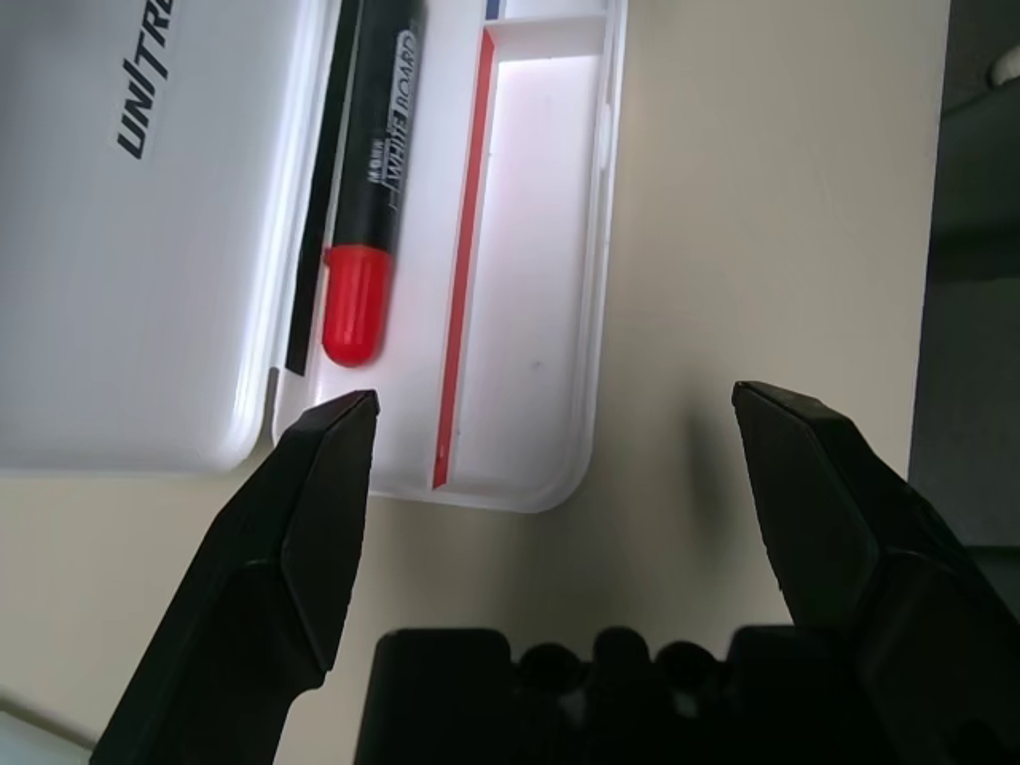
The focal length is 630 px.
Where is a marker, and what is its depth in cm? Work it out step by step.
Location: (359, 258)
Edge pixels: (341, 177), (402, 185)
Size in the image = √((402 - 341)² + (185 - 177)²) = 62 px
True size ≈ 1.8 cm
Depth = focal length × true size / size in the image = 630 × 1.8 / 62 = 18.3 cm
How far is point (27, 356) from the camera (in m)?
0.120
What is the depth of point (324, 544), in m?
0.095
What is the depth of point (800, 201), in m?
0.164
